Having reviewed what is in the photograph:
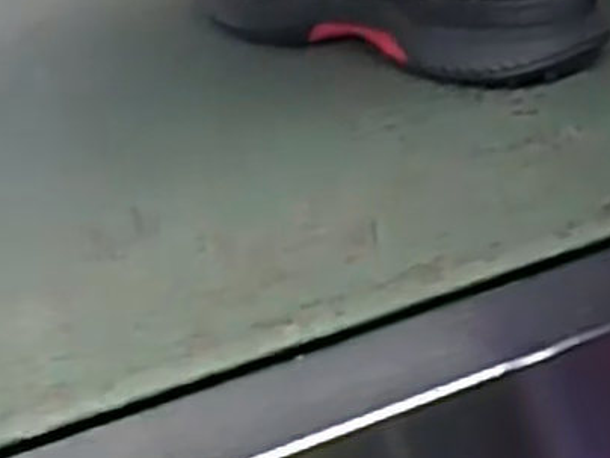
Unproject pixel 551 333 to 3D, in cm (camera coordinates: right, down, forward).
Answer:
(7.9, 3.4, 39.1)

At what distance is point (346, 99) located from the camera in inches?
24.87

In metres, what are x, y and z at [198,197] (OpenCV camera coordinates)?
(-0.048, -0.014, 0.538)

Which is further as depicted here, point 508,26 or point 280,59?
point 280,59

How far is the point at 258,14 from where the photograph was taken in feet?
2.322

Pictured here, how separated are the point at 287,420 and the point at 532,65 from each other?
30.2 cm

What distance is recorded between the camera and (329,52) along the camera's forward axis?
0.689 m

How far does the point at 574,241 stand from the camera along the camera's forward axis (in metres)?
0.460

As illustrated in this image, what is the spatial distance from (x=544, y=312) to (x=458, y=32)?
0.852 ft

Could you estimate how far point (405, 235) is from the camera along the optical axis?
48.0cm

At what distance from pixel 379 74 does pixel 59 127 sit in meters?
0.174

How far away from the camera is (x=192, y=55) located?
2.324ft

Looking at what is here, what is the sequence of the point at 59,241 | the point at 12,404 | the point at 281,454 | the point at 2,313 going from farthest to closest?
the point at 59,241 > the point at 2,313 > the point at 12,404 > the point at 281,454

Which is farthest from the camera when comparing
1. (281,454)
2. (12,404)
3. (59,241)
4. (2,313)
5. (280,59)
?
(280,59)

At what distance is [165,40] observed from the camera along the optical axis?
2.392 feet

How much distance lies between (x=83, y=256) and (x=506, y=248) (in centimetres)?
17.1

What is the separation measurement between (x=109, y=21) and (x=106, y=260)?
1.023 ft

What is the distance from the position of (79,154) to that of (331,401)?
27.6cm

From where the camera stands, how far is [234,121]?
62.3 cm

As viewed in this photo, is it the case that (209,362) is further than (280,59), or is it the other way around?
(280,59)

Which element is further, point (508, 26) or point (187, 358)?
point (508, 26)

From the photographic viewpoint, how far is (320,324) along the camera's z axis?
416 millimetres

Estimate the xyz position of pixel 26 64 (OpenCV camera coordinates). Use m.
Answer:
(-0.165, -0.098, 0.704)
